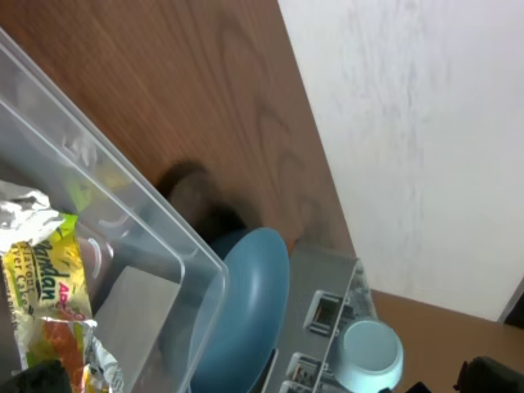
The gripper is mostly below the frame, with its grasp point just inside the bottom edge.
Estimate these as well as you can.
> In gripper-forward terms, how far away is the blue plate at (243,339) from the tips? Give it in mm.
331
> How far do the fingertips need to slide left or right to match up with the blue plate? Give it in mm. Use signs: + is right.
-23
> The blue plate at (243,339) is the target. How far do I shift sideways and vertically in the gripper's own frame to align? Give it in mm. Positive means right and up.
-23, -272
